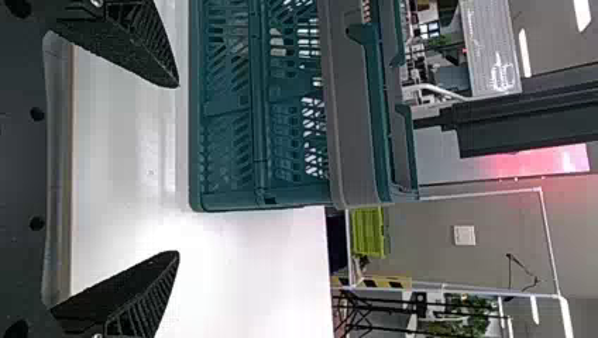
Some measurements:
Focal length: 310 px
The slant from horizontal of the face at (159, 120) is 0 deg.
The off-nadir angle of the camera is 64 deg.
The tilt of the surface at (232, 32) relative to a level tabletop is 88 deg.
